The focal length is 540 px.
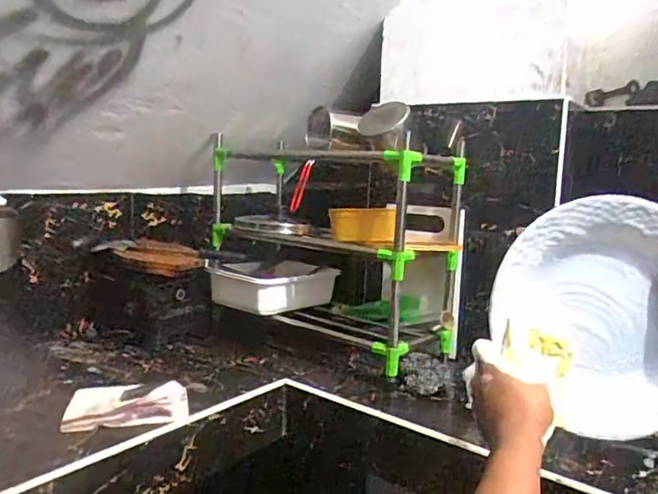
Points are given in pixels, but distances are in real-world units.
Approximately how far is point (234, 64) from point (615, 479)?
3.703ft

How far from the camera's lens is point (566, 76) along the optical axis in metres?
1.170

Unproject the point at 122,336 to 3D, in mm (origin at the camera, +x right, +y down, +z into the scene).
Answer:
(-490, 213, 1307)

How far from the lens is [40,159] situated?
3.912ft

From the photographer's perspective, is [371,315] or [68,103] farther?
[371,315]

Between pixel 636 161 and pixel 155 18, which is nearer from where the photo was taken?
pixel 155 18

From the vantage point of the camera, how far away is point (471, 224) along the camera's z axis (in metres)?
1.214

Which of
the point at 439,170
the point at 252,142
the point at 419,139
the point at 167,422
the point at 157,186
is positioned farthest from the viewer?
the point at 252,142

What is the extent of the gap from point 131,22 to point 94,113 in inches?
10.35

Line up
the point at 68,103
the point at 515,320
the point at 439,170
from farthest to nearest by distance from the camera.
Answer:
the point at 439,170
the point at 68,103
the point at 515,320

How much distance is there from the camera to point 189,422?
3.152 ft

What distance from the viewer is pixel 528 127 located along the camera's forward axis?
1.153m

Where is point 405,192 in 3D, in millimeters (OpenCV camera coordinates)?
(176, -125, 1245)

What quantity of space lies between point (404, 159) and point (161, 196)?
775 millimetres

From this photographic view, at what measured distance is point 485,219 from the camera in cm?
122.0

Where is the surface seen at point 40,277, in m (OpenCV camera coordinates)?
(-0.676, 0.072, 1.297)

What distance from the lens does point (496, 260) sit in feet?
4.007

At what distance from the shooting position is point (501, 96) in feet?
5.804

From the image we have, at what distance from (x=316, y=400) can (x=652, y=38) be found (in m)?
1.092

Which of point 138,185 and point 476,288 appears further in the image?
point 138,185

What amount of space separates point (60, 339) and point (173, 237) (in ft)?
1.307

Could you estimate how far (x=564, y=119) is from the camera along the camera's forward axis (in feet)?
3.717

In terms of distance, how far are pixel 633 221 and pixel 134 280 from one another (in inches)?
42.68
